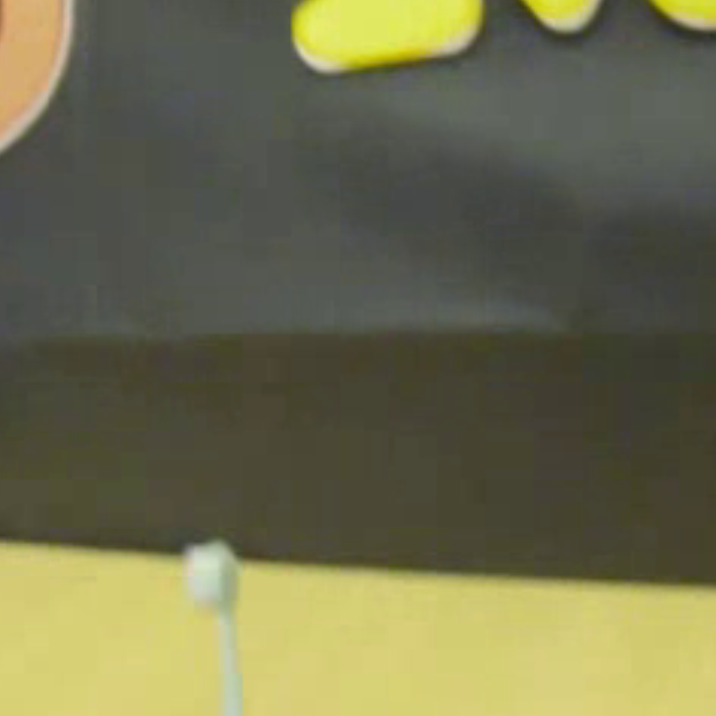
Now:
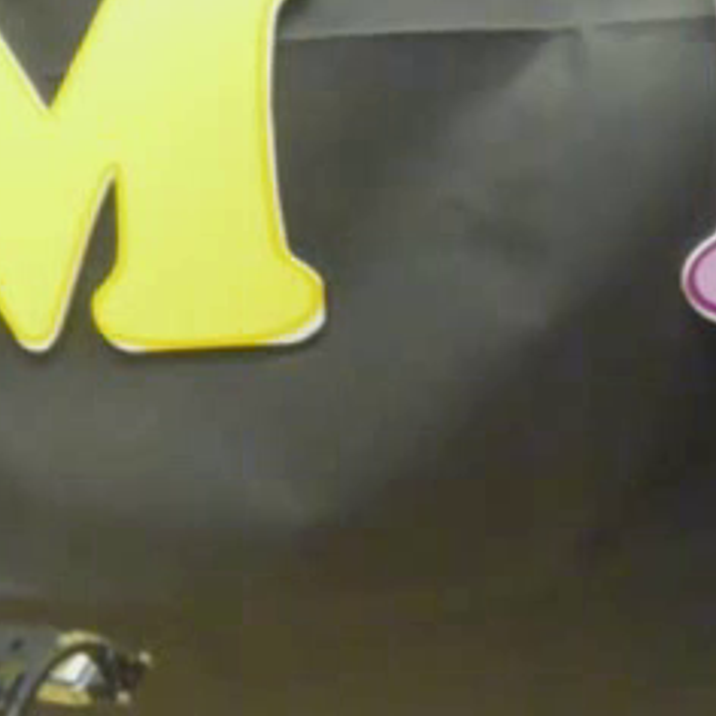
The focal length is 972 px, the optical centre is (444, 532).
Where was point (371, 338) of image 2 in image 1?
out of view
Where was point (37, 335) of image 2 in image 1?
[567, 10]
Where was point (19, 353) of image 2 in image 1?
[540, 34]
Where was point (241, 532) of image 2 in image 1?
out of view
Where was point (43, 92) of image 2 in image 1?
out of view
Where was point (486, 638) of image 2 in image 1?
out of view
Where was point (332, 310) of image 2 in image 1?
out of view
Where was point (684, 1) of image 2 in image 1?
out of view
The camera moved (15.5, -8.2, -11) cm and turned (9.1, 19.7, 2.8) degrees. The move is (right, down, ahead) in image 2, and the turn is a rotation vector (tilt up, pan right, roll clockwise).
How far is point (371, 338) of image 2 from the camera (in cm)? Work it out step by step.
In image 1: out of view, so can't triangulate
Depth ≈ 54.6 cm
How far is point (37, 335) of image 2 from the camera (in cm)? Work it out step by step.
In image 1: (567, 10)
Lens distortion: too large to triangulate
Depth ≈ 55.9 cm
